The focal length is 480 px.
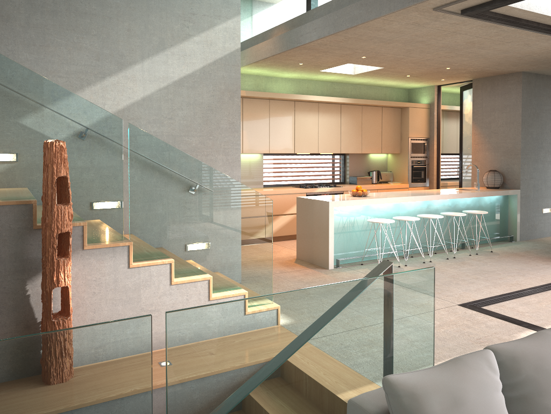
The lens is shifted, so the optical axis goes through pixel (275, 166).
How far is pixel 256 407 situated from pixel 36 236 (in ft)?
7.13

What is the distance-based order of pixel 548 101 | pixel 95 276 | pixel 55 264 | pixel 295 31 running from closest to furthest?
pixel 55 264, pixel 95 276, pixel 295 31, pixel 548 101

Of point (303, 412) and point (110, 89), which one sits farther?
point (110, 89)

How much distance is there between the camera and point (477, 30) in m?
5.53

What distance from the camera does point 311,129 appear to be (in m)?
8.81

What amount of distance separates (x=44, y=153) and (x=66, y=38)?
6.38ft

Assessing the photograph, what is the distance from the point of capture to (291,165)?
9253 millimetres

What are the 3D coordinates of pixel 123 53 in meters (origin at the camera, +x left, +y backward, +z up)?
(1.56, -4.89, 1.17)

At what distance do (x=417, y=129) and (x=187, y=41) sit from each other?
240 inches

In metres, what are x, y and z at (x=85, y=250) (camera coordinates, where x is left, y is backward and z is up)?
(1.37, -3.43, -0.60)

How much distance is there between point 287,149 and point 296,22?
2439 millimetres

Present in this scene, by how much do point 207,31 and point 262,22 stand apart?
310 centimetres

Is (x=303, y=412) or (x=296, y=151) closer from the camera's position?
(x=303, y=412)

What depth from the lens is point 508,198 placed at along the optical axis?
27.6 feet

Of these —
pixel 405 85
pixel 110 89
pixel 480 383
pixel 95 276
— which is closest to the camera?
pixel 480 383

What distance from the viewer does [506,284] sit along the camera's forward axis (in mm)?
5548

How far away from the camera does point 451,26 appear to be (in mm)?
5316

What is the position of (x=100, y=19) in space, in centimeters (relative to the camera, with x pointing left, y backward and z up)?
(176, -478, 148)

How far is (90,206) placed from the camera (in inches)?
138

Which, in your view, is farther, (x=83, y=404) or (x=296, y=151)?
(x=296, y=151)

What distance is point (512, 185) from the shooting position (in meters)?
8.43

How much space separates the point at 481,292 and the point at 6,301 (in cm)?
458

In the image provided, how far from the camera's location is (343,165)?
987 cm
